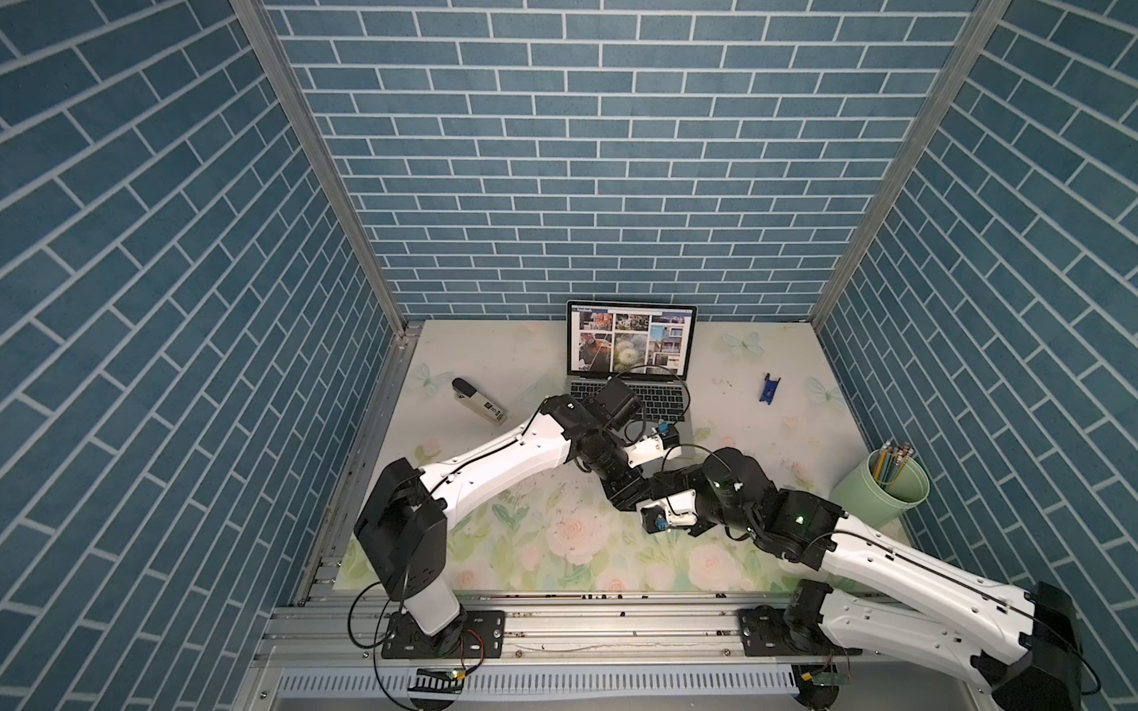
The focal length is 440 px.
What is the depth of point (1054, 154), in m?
0.63
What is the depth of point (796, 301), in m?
1.23
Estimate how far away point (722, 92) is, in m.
0.81
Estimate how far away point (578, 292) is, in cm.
118.6
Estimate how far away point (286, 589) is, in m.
0.81
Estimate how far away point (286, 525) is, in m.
0.81
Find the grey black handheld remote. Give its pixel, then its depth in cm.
(464, 391), 102.0 cm
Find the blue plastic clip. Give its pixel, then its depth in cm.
(770, 385), 108.1 cm
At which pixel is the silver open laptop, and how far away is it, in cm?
(648, 345), 104.9 cm
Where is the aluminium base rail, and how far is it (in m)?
(543, 630), 0.770 m
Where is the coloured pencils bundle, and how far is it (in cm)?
(892, 458), 78.2 cm
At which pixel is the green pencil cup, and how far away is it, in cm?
(861, 496), 78.0 cm
